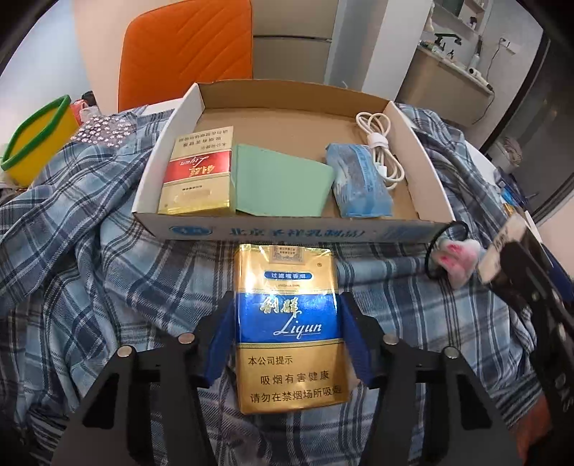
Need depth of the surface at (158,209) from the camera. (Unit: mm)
roughly 141 mm
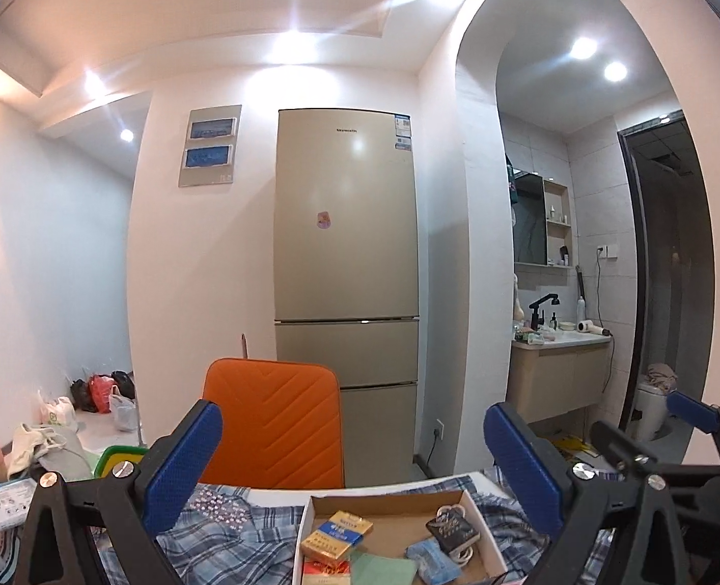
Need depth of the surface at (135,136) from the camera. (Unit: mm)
roughly 1899 mm
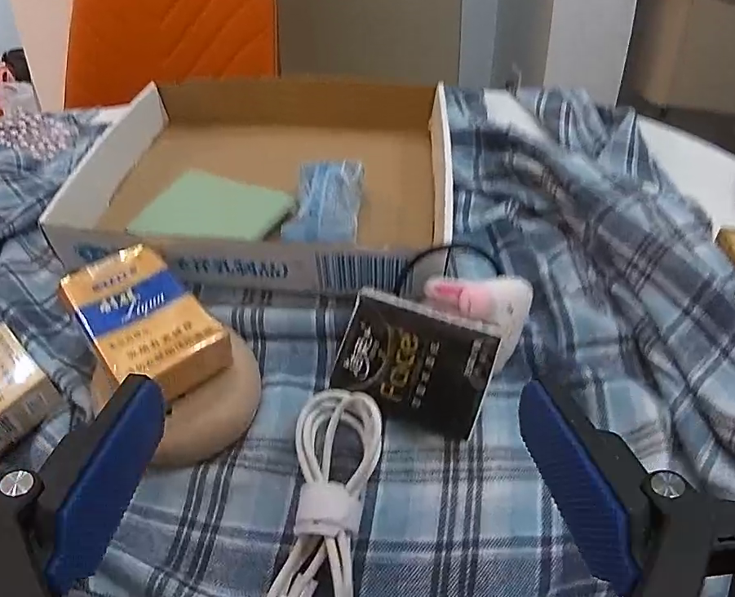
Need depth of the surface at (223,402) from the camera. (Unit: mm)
roughly 205 mm
